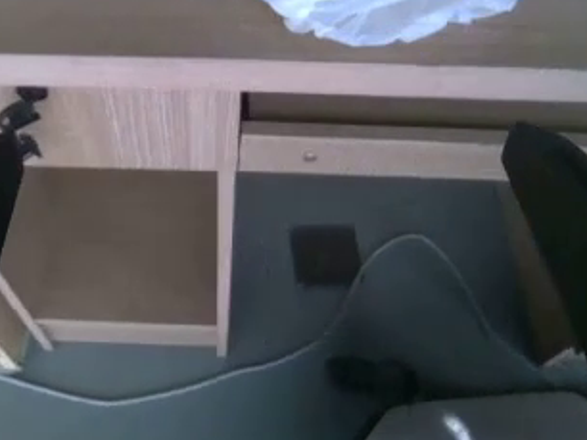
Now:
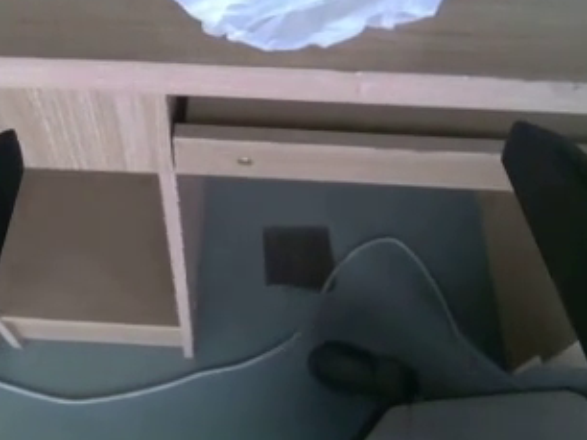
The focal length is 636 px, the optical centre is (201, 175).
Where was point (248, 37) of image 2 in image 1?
[335, 33]
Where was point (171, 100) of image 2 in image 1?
[242, 98]
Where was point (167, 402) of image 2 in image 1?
[202, 402]
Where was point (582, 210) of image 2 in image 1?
on the gripper
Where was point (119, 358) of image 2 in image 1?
[152, 358]
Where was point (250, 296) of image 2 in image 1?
[280, 295]
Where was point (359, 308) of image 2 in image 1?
[390, 304]
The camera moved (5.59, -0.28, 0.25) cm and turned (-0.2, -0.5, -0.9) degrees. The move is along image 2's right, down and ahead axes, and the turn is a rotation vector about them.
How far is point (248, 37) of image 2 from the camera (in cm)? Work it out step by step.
Same point in image 1: (335, 33)
Lens distortion: small
Corrected for the turn = (335, 33) rotated by (0.2, 0.5, 0.9) degrees = (343, 33)
Parallax in x = 343 - 248 = 95 px
Pixels from centre = 343 - 201 = 142 px
Depth = (focal length * move right - pixels from centre * move ahead) / parallax = (636 * 5.59 - 142 * 0.25) / 95 = (3555.24 - 35.5) / 95 = 3519.74 / 95 = 37.0 cm
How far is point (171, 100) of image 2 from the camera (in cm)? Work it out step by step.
Same point in image 1: (242, 98)
Lens distortion: small
Corrected for the turn = (242, 98) rotated by (0.2, 0.5, 0.9) degrees = (249, 96)
Parallax in x = 249 - 171 = 78 px
Pixels from centre = 249 - 201 = 48 px
Depth = (focal length * move right - pixels from centre * move ahead) / parallax = (636 * 5.59 - 48 * 0.25) / 78 = (3555.24 - 12) / 78 = 3543.24 / 78 = 45.4 cm
